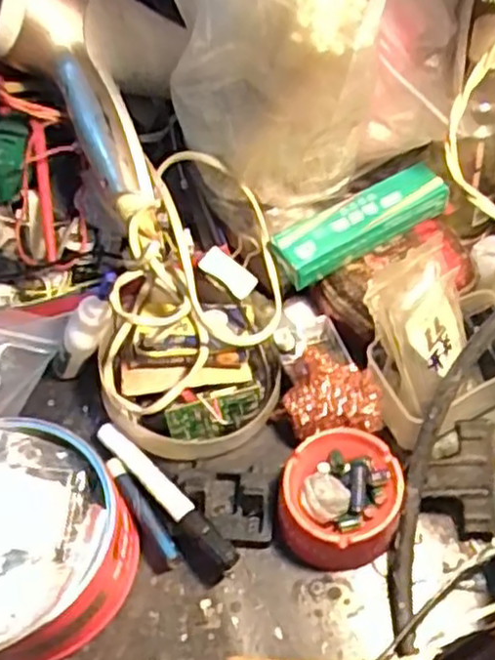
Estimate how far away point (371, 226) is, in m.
0.542
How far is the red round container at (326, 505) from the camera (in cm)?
49.4
